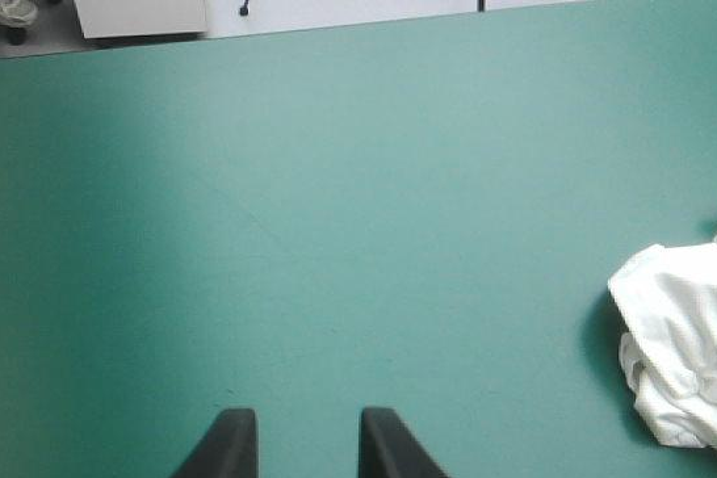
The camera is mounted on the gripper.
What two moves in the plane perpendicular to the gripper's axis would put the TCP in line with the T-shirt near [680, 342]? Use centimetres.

right by 24.9 cm, then down by 11.9 cm

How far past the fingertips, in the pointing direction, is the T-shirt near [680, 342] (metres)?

0.289 m

